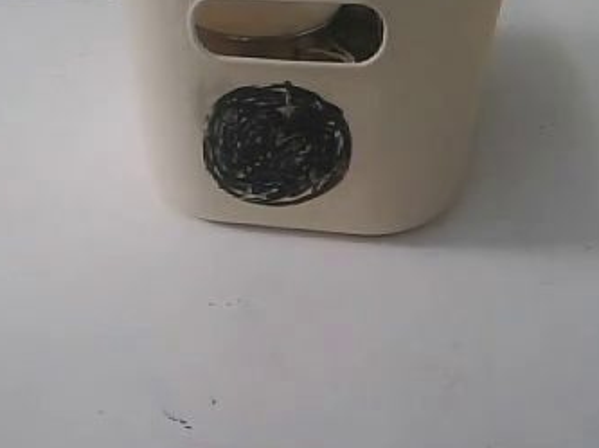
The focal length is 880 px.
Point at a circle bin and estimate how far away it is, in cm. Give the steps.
Pixel: (346, 148)
Edges: (134, 63), (484, 63)
Size in the image = 484 - 134 = 350 px
True size ~ 14.9 cm
Depth = focal length * true size / size in the image = 880 * 14.9 / 350 = 37.5 cm
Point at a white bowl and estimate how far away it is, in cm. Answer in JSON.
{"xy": [254, 18], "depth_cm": 37.8}
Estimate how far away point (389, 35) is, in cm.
34.5
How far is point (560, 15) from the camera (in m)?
0.621
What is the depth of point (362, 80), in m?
0.362
